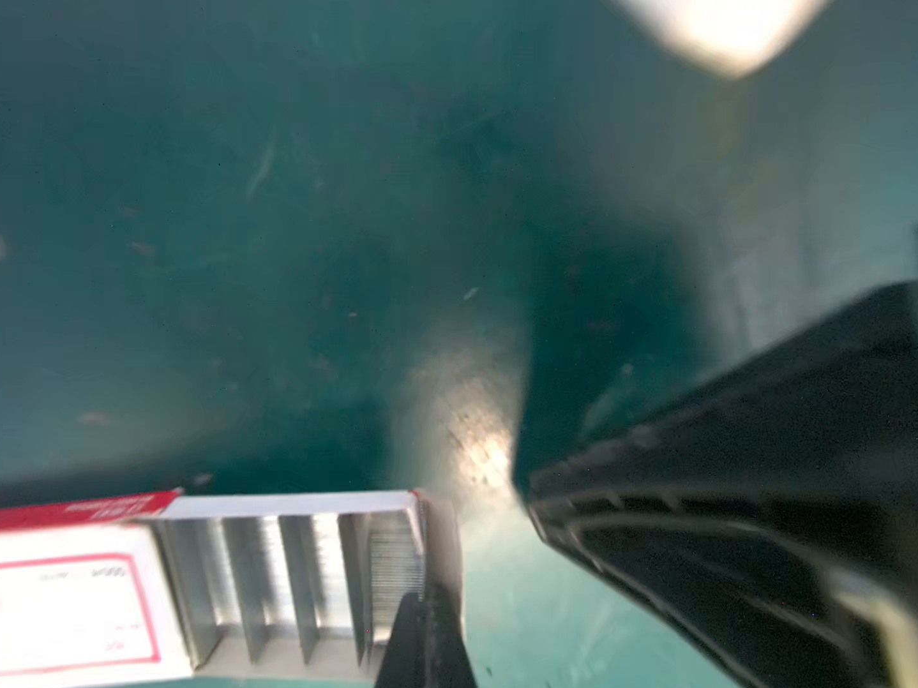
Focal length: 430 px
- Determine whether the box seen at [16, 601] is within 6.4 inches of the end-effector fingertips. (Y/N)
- Y
